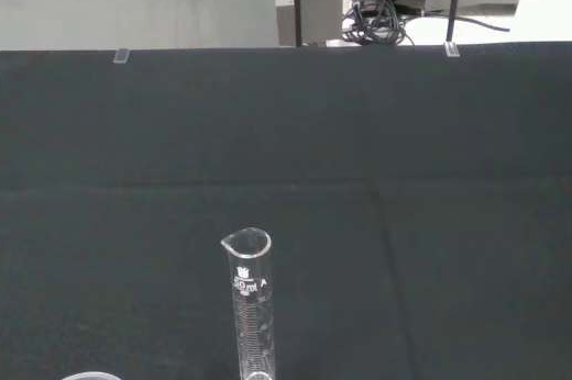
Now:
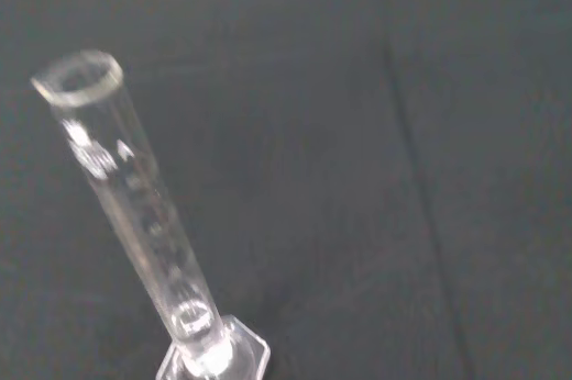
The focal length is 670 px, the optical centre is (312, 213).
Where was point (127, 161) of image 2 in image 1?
[262, 288]
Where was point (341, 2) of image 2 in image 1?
[347, 150]
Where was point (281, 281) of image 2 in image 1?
[305, 361]
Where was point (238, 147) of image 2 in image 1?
[271, 257]
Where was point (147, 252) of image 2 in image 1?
[253, 339]
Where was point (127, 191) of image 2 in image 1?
[256, 305]
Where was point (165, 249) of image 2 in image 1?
[264, 340]
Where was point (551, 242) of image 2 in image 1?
[490, 352]
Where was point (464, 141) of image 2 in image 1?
[434, 272]
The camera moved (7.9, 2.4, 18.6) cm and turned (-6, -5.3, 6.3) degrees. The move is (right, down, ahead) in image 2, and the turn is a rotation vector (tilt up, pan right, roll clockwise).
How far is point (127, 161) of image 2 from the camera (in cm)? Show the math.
Same point in image 1: (262, 288)
Lens distortion: small
Corrected for the turn = (262, 288) rotated by (6, 5.3, -6.3) degrees = (329, 219)
Parallax in x = 329 - 127 = 202 px
Pixels from centre = 329 - 312 = 17 px
Depth = (focal length · move right - pixels from centre · move ahead) / parallax = (670 · 7.9 - 17 · 18.6) / 202 = (5293 - 316.2) / 202 = 4976.8 / 202 = 24.6 cm
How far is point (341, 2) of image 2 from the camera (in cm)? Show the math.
Same point in image 1: (347, 150)
Lens distortion: small
Corrected for the turn = (347, 150) rotated by (6, 5.3, -6.3) degrees = (399, 70)
Parallax in y = 70 - 2 = 68 px
Pixels from centre = 70 - 213 = -143 px
Depth = (focal length · move down - pixels from centre · move ahead) / parallax = (670 · 2.4 - (-143) · 18.6) / 68 = (1608 - (-2659.8)) / 68 = 4267.8 / 68 = 62.8 cm
